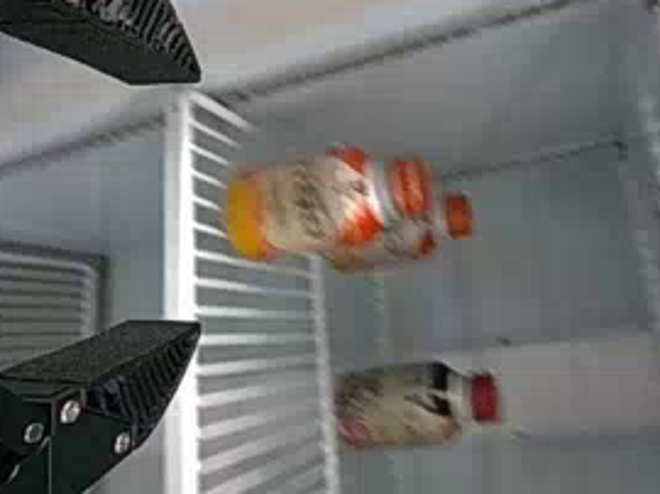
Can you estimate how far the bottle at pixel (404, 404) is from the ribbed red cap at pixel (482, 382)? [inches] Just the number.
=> 2.5
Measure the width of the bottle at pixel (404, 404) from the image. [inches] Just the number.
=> 2.3
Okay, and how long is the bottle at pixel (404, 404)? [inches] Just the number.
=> 4.9
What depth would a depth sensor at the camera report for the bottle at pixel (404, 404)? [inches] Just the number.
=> 15.9
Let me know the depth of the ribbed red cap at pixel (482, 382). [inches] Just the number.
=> 16.0
